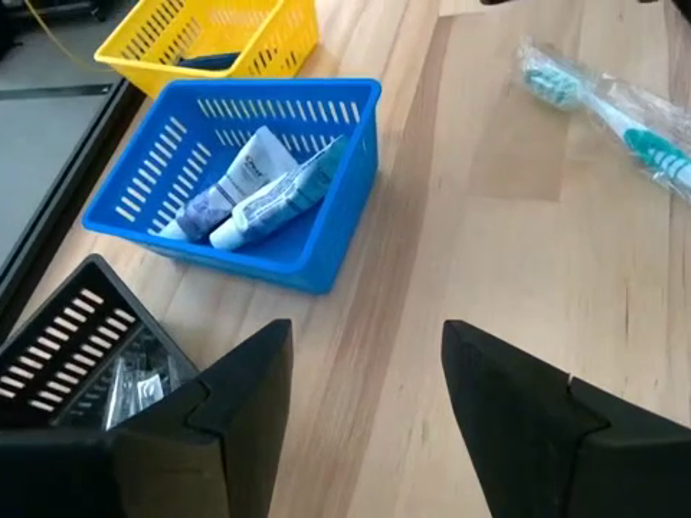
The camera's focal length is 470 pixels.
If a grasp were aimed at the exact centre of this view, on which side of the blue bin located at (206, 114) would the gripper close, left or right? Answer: right
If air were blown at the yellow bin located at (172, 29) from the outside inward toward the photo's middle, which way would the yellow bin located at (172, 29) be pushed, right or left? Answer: right
